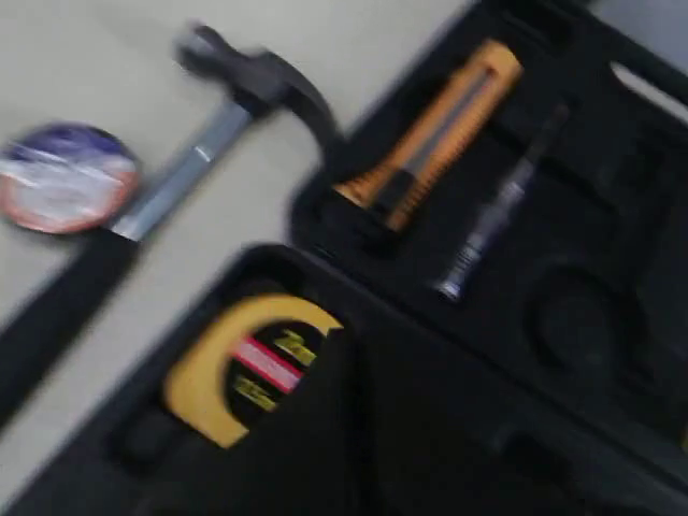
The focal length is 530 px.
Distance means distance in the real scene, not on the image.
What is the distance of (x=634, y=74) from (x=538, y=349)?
192 mm

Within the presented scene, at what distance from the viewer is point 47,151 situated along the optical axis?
228 mm

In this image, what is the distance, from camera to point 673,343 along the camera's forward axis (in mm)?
248

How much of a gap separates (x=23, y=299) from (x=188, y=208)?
73 millimetres

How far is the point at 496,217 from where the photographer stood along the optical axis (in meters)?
0.252

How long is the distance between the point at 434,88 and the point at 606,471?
19.5cm

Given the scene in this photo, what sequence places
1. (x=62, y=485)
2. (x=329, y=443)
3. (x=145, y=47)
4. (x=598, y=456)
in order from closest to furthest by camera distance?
(x=329, y=443)
(x=62, y=485)
(x=598, y=456)
(x=145, y=47)

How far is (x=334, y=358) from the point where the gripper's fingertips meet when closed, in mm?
23

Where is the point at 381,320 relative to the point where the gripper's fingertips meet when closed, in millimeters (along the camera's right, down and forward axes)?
(14, 1, 96)

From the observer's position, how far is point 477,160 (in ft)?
0.866

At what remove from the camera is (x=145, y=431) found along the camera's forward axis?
0.178 m

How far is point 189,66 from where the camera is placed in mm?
262

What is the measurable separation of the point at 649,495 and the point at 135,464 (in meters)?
0.196

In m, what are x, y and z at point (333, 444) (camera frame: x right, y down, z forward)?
(-0.001, 0.028, 0.071)

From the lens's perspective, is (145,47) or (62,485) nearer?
(62,485)

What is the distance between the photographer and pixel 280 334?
0.193 meters

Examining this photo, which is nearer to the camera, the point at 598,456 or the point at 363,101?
the point at 598,456

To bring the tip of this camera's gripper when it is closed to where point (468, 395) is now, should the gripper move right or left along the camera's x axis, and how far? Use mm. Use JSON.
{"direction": "right", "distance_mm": 47}

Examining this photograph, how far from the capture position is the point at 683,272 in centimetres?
26.6

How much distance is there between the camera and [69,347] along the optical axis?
0.662ft

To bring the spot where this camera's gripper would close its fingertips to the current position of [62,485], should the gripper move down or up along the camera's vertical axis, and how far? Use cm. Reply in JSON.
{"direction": "down", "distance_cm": 4.4}

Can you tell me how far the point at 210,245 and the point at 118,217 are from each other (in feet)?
0.130

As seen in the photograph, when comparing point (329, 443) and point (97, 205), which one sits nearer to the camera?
point (329, 443)

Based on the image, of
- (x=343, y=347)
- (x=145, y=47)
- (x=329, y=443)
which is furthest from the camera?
(x=145, y=47)

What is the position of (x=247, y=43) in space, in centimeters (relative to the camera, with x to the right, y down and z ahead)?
(-5.3, -10.7, 29.4)

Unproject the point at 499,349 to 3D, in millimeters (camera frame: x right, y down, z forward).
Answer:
(65, 47, 221)

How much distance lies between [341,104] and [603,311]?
0.163m
